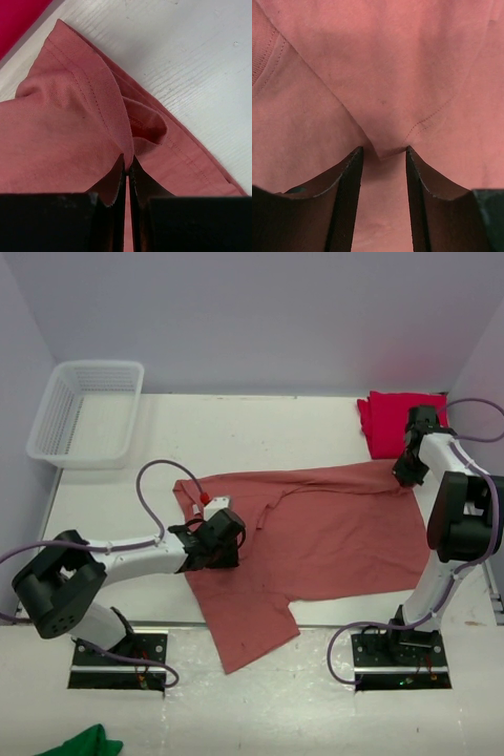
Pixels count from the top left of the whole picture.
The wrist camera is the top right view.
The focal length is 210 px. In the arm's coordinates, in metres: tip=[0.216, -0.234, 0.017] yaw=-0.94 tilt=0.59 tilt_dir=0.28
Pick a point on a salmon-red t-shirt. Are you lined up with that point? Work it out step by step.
Salmon-red t-shirt: pixel (395, 79)
Going straight down, the gripper lands at: (380, 157)
Gap right in the picture ≈ 0.009 m
Gap up in the picture ≈ 0.059 m
Picture right, in the arm's axes = (cos(yaw), sin(yaw)) = (cos(-0.94), sin(-0.94)) = (0.590, -0.808)
Picture up, in the arm's axes = (-sin(yaw), cos(yaw)) = (0.808, 0.590)
Move = gap right · picture right + gap up · picture up = 0.009 · (0.590, -0.808) + 0.059 · (0.808, 0.590) = (0.053, 0.028) m
Goal = tip + move = (0.216, -0.234) + (0.053, 0.028) = (0.269, -0.206) m
Length of the move = √(0.053² + 0.028²) = 0.060 m
Lined up (within 0.02 m)? 0.060 ≥ 0.02, so no
